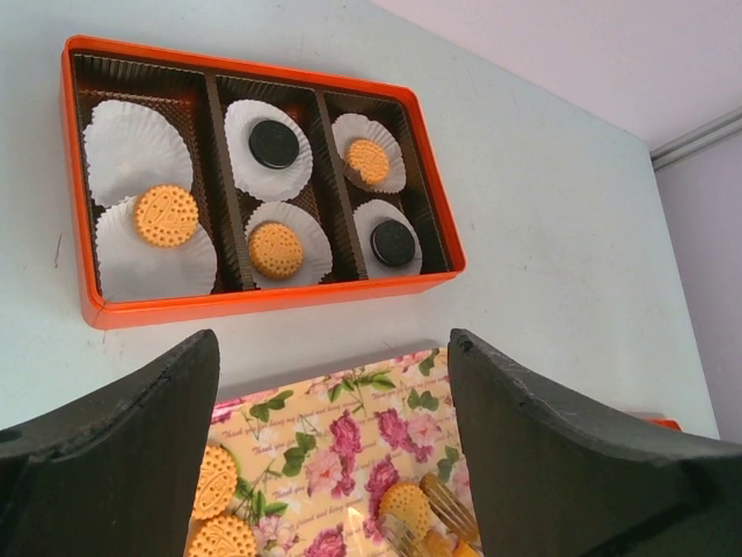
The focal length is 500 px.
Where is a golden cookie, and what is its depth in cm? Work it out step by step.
Location: (166, 209)
Endpoints: (133, 215), (197, 215)
Size in the image = 197 − 133 = 64 px
Real size ≈ 4.6 cm
Distance from the camera = focal length × real size / size in the image = 500 × 4.6 / 64 = 35.9 cm
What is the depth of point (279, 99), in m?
0.45
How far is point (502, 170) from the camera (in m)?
0.64
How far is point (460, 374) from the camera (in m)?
0.13
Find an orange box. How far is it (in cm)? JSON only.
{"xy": [210, 80], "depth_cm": 40.3}
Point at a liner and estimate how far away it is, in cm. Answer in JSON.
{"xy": [275, 211], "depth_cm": 42.9}
